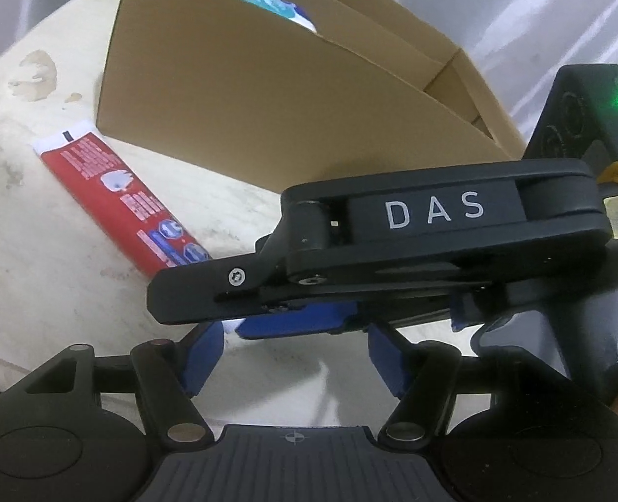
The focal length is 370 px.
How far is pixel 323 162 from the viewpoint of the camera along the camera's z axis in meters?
0.225

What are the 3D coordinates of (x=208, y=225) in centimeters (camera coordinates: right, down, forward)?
(-5.8, -1.5, 20.4)

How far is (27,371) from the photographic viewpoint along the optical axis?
0.114 m

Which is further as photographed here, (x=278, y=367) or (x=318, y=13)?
(x=318, y=13)

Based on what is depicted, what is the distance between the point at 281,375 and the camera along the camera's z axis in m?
0.180

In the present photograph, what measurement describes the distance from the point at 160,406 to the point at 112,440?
1.5 cm

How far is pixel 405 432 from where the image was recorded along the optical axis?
6.3 cm

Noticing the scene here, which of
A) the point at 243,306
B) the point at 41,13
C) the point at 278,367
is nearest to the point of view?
the point at 243,306

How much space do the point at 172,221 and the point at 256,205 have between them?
0.072m

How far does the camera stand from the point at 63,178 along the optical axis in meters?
0.157

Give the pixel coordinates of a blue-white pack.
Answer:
[266,5]

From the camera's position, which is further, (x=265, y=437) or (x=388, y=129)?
(x=388, y=129)

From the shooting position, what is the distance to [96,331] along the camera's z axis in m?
0.141

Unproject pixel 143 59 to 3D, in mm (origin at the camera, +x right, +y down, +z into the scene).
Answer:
(-85, -100, 158)

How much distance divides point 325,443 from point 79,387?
59 mm

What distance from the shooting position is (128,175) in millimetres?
169

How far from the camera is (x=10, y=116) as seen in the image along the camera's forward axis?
158 mm

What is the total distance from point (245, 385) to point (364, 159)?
0.149 meters
